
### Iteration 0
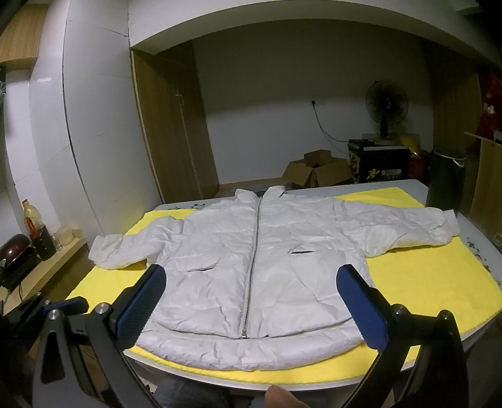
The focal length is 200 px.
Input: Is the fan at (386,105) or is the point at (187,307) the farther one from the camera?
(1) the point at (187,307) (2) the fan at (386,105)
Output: (2)
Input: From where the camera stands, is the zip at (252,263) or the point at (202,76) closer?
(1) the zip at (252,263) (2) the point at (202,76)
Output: (1)
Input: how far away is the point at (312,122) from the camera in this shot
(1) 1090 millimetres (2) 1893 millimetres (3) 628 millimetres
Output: (2)

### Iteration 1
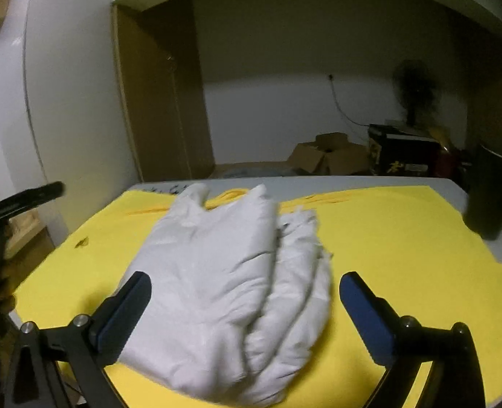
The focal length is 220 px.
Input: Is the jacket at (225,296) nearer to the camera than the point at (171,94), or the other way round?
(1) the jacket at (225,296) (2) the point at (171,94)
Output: (1)
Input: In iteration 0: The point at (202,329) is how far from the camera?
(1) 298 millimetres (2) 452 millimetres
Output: (1)
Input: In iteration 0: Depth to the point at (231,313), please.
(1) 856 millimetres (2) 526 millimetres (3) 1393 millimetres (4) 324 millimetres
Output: (4)
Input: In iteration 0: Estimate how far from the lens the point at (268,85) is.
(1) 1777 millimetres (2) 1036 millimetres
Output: (1)
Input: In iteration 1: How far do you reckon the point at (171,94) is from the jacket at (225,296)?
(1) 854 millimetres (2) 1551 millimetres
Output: (2)
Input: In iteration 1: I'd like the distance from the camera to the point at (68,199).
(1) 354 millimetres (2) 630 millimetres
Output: (2)
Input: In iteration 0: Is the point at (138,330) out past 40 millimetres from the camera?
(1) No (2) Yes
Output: (2)
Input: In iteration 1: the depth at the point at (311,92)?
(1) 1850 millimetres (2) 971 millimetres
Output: (1)
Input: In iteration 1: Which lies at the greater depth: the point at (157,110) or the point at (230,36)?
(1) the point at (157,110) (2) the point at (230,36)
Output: (2)
